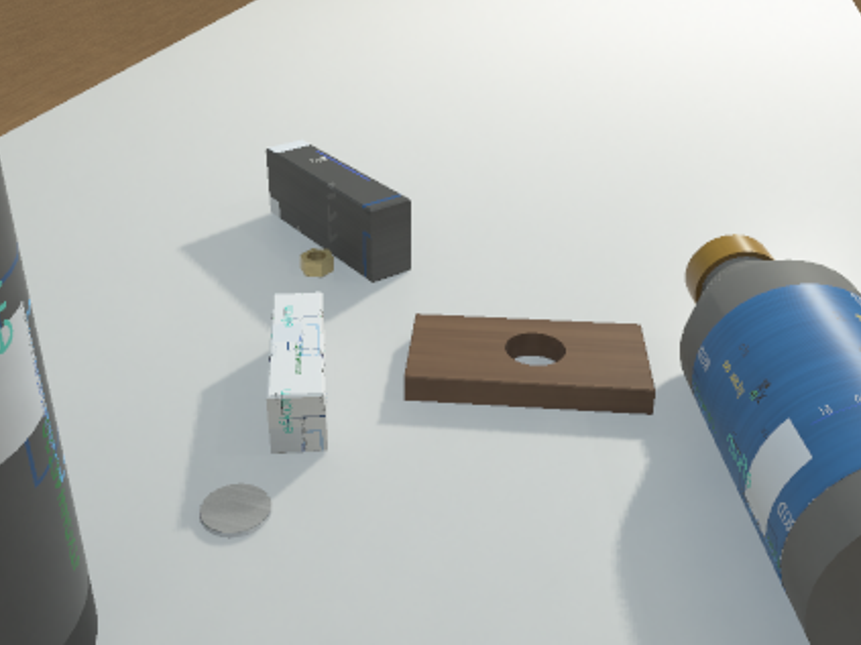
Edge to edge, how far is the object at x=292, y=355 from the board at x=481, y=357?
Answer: 2.6cm
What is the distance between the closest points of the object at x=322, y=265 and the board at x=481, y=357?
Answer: 6.0cm
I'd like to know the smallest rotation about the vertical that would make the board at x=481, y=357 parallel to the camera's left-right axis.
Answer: 5 degrees
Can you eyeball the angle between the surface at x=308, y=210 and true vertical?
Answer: 0 degrees
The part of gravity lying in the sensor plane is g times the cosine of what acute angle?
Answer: 31 degrees
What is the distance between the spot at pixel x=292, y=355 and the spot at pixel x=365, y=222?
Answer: 9.2cm
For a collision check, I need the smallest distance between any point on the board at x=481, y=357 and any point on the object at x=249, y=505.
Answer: 6.2cm
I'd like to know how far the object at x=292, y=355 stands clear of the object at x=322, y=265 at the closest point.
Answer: 5.1cm
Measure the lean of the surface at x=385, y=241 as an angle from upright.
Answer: 0 degrees
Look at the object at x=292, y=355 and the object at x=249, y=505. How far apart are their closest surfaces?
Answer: 1.6cm
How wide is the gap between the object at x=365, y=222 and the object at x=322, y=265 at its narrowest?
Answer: 0.5cm
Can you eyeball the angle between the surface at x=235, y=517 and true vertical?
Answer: 90 degrees
